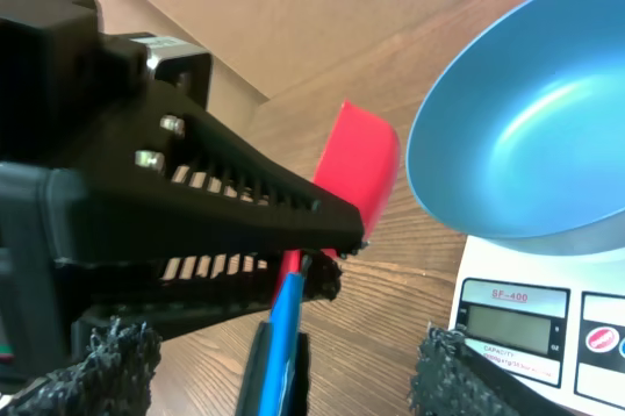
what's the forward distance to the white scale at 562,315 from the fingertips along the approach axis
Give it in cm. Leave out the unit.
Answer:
10.1
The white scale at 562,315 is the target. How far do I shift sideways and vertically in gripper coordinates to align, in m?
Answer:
right: 0.157, down: 0.076
